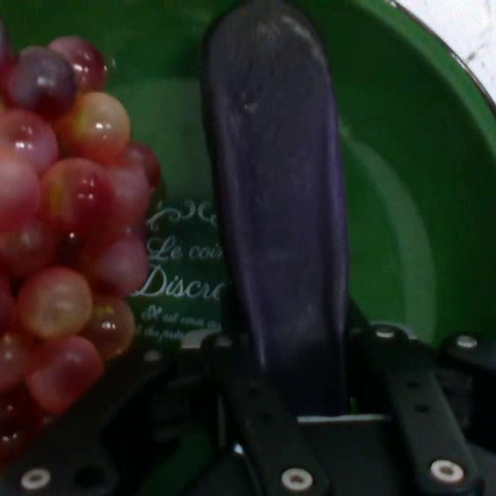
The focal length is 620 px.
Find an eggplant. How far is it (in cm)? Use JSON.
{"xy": [281, 187], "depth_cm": 17.0}
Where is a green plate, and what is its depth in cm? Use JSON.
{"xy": [430, 207], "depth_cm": 20.1}
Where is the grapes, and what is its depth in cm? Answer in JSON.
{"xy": [7, 257], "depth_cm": 16.0}
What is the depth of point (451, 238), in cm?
19.7
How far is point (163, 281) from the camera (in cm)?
20.8
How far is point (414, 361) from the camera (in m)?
0.133
